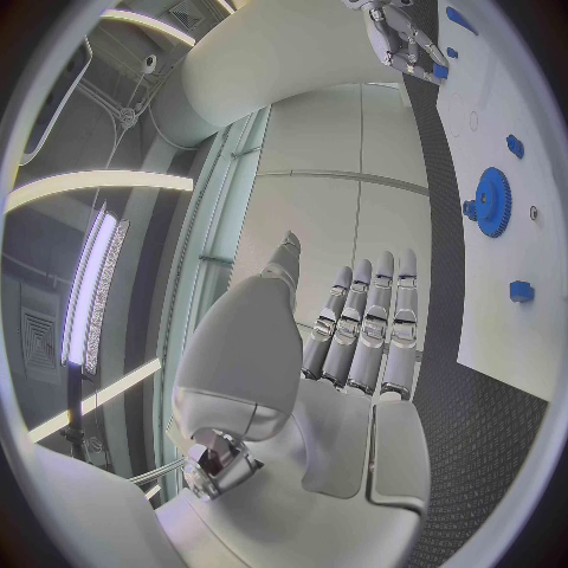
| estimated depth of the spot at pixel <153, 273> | 169 cm. |
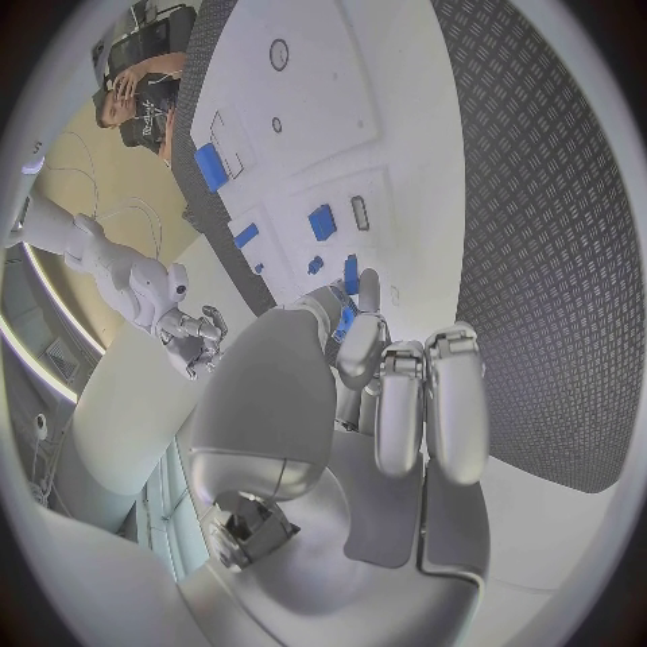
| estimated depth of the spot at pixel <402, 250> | 13 cm. |
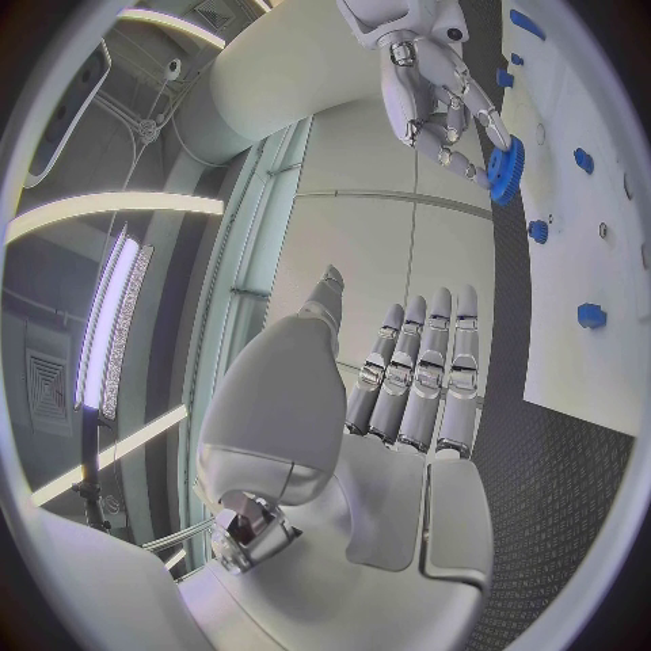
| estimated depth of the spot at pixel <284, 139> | 203 cm. |
